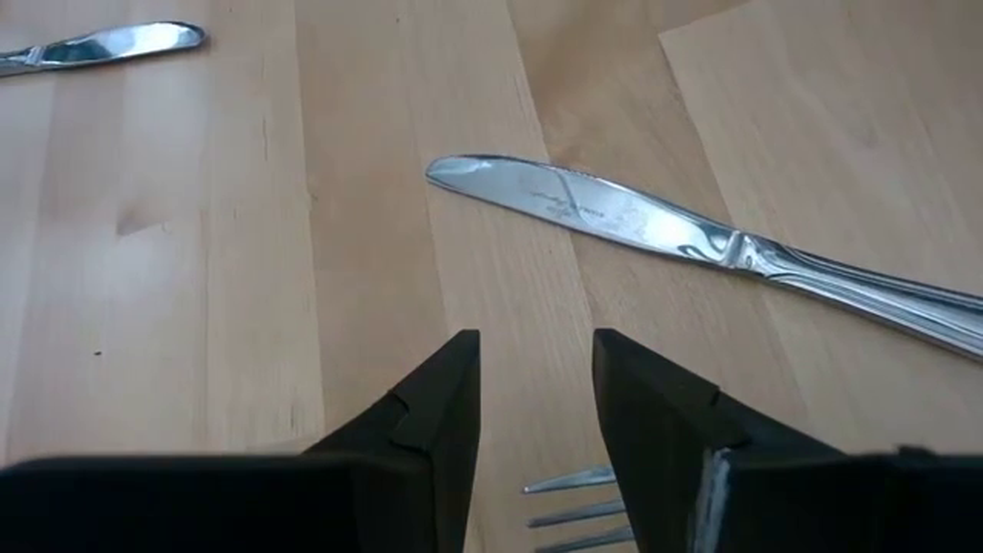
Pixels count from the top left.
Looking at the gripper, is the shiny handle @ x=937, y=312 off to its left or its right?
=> That's right.
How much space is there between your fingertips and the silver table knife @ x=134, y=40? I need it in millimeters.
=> My estimate: 267 millimeters.
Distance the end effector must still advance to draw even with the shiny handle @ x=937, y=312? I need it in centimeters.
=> Still 1.8 centimeters.
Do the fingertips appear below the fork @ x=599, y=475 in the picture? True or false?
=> False.
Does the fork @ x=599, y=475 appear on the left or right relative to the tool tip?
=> Right for the fork @ x=599, y=475.
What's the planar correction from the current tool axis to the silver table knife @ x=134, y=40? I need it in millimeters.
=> Shift 187 millimeters to the left and 79 millimeters up.
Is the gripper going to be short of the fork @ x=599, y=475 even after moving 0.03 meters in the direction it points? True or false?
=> false
